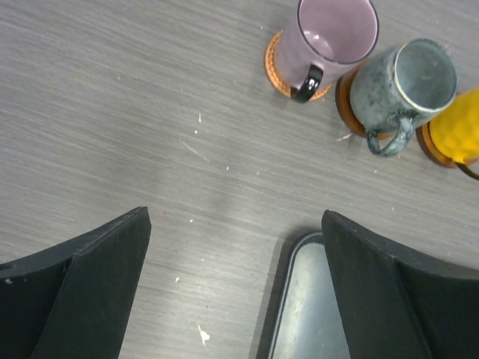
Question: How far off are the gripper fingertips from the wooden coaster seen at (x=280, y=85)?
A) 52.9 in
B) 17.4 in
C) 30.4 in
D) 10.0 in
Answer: D

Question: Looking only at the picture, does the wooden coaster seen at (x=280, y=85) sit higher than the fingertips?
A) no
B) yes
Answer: B

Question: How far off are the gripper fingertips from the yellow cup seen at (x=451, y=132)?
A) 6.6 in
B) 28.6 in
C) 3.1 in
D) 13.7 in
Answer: D

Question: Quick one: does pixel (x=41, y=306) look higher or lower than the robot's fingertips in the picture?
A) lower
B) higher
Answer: A

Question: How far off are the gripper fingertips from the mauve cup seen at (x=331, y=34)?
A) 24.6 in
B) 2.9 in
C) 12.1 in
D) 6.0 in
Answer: C

